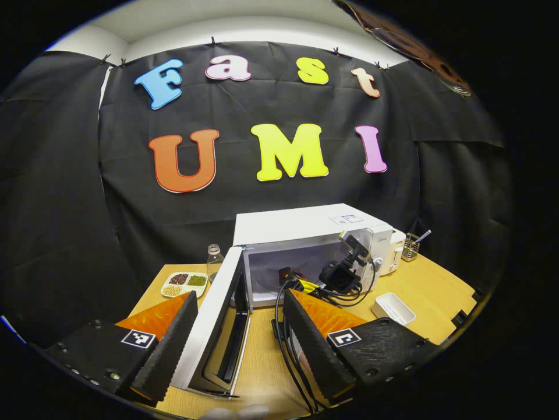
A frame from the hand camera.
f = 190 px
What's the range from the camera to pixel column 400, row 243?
It's about 50.4 centimeters away.

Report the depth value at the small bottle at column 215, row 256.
Roughly 40.8 centimeters.

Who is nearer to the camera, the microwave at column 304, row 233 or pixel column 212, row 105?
The closer one is the microwave at column 304, row 233.

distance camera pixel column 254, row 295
Around 45.6 centimeters.

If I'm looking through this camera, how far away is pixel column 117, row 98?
Close to 46.7 centimeters.

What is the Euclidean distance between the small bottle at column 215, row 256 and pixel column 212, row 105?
Straight line: 69.0 centimeters.

